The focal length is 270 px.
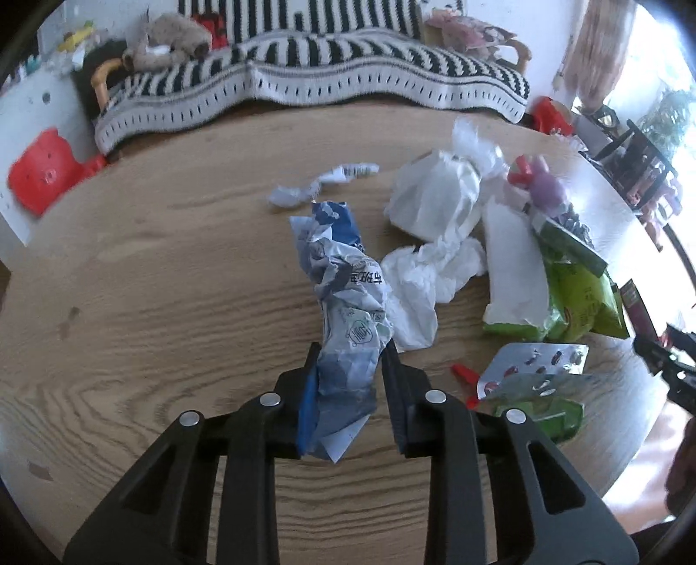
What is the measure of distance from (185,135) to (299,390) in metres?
0.41

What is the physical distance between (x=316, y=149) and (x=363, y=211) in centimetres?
11.3

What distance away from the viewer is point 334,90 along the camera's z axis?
0.67 metres

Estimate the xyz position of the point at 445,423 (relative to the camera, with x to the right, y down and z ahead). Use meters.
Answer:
(0.026, 0.039, 0.062)

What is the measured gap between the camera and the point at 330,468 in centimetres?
11.9

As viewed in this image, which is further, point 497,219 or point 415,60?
point 415,60

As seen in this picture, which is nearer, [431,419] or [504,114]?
[431,419]

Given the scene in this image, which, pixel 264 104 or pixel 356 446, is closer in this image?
pixel 356 446

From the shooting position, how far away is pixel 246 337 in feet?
0.51

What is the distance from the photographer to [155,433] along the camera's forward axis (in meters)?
0.12

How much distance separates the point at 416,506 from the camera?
10.6cm

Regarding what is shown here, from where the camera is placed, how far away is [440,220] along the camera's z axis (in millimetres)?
160

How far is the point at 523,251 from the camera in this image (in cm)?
15.8

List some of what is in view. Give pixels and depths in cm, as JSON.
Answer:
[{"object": "crumpled blue-white wrapper", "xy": [348, 348], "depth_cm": 9.4}]

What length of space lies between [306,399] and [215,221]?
0.618 ft

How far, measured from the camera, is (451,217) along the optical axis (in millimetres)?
159

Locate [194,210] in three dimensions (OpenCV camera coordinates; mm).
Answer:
(-145, -67, 215)

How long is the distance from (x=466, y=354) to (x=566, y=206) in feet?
0.49
